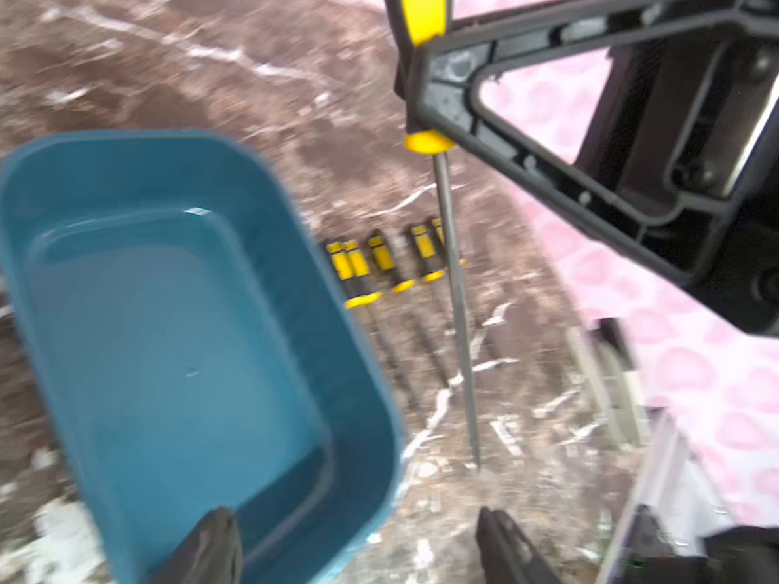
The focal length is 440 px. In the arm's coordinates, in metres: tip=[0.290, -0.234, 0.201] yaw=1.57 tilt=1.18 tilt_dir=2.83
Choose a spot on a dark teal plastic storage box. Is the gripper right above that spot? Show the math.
Dark teal plastic storage box: at (178, 356)
Where the gripper would land: (134, 578)
Gap right in the picture ≈ -0.005 m, after correcting for the viewing angle (in raw pixels, the point is right of the landing spot)
Gap up in the picture ≈ 0.111 m
Picture right, in the arm's axes = (cos(yaw), sin(yaw)) = (cos(1.57), sin(1.57)) = (0.001, 1.000)
Picture up, in the arm's axes = (-sin(yaw), cos(yaw)) = (-1.000, 0.001)
Move = gap right × picture right + gap up × picture up = -0.005 × (0.001, 1.000) + 0.111 × (-1.000, 0.001) = (-0.111, -0.005) m
Target = tip + move = (0.290, -0.234) + (-0.111, -0.005) = (0.179, -0.239) m
Distance to move = √((-0.111)² + (-0.005)²) = 0.111 m
Lined up (within 0.02 m)? 0.111 ≥ 0.02, so no
